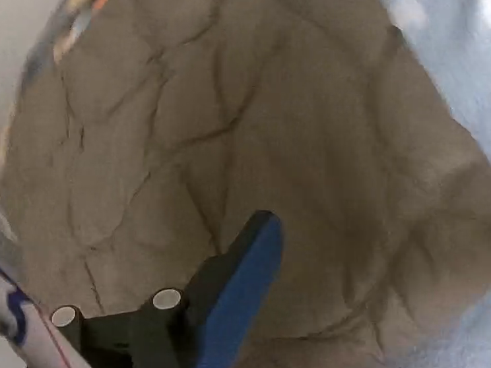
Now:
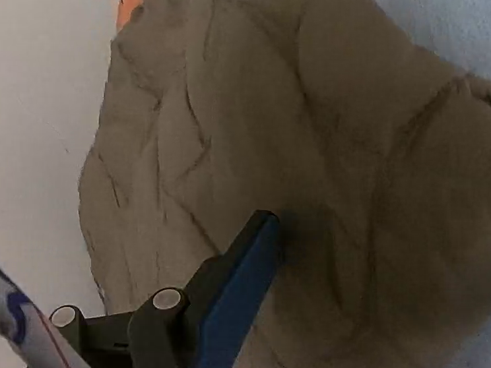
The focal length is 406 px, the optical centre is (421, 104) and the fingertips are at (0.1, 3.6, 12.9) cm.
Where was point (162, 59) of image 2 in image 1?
[176, 19]
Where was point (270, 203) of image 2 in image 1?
[280, 207]
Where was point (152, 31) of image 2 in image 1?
out of view
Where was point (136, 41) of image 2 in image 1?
out of view
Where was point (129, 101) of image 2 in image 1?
[118, 41]
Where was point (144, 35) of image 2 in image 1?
out of view
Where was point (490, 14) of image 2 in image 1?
out of view
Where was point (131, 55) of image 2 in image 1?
out of view
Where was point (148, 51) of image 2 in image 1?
[163, 3]
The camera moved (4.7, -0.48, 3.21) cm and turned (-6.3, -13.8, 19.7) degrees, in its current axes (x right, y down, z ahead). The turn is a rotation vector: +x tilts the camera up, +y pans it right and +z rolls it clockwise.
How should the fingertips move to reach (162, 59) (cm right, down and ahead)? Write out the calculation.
Same point in image 1: (176, 19)
Lens distortion: large, but it has little effect on this depth
Corrected for the turn = (176, 19) rotated by (6.3, 13.8, -19.7) degrees = (271, 49)
Shift in x = 271 - 162 = 109 px
Pixels from centre = 271 - 421 = -150 px
Depth = (focal length * move right - pixels from centre * move ahead) / shift = (406 * 4.7 - (-150) * 3.21) / 109 = (1908.2 - (-481.5)) / 109 = 2389.7 / 109 = 21.9 cm
Right of the camera ≈ -16.5 cm
Down from the camera ≈ -2.9 cm
From the fingertips = (right, down, depth) - fingertips = (-16.5, -2.9, 21.9) - (0.1, 3.6, 12.9) = (-16.6, -6.5, 9.0) cm
Would closing now pinch that exact spot? no
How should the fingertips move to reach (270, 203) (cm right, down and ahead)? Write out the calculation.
Same point in image 1: (280, 207)
Lens distortion: large, but it has little effect on this depth
Corrected for the turn = (280, 207) rotated by (6.3, 13.8, -19.7) degrees = (415, 180)
Shift in x = 415 - 270 = 145 px
Pixels from centre = 415 - 421 = -6 px
Depth = (focal length * move right - pixels from centre * move ahead) / shift = (406 * 4.7 - (-6) * 3.21) / 145 = (1908.2 - (-19.26)) / 145 = 1927.46 / 145 = 13.3 cm
Right of the camera ≈ -5.3 cm
Down from the camera ≈ 3.5 cm
From the fingertips = (right, down, depth) - fingertips = (-5.3, 3.5, 13.3) - (0.1, 3.6, 12.9) = (-5.4, -0.1, 0.4) cm
Would closing now pinch that exact spot? no
